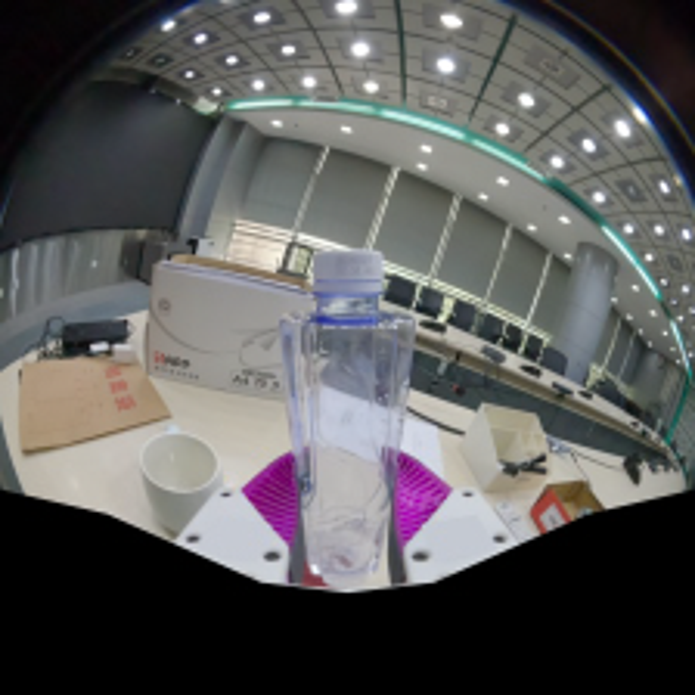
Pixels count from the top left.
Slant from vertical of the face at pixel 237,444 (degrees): 90
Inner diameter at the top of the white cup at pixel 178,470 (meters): 0.077
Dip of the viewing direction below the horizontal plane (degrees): 19
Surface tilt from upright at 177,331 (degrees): 1
